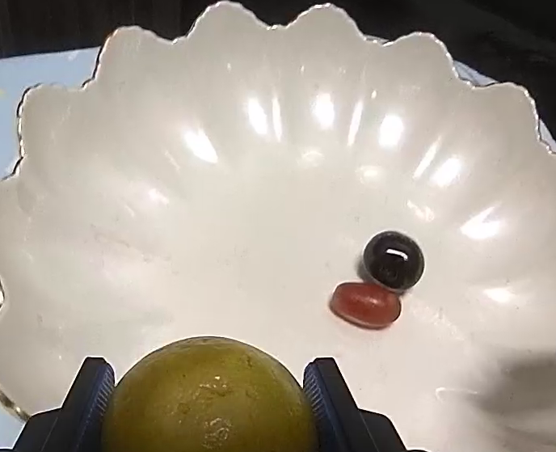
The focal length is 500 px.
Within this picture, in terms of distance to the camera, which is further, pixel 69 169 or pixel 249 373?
pixel 69 169

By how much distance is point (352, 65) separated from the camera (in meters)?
0.278

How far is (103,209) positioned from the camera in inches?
8.52

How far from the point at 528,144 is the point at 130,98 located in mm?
214

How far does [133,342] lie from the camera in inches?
7.37

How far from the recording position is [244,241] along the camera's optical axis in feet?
0.778

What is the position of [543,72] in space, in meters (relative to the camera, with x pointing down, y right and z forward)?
(-0.142, 0.252, 0.402)

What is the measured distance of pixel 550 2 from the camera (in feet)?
1.166

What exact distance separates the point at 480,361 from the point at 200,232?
14.6 centimetres

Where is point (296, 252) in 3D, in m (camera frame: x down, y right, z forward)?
(0.013, 0.009, 0.239)

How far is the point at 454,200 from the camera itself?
269 mm

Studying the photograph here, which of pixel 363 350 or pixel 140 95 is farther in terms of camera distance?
pixel 140 95

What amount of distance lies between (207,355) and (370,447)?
0.119ft

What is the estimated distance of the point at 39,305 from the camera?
0.158 m

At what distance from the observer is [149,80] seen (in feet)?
0.787

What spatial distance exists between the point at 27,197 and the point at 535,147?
0.830 feet

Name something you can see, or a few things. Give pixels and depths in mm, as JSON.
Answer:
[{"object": "scalloped bowl", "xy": [215, 113], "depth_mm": 260}]

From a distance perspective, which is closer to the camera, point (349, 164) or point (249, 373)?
point (249, 373)
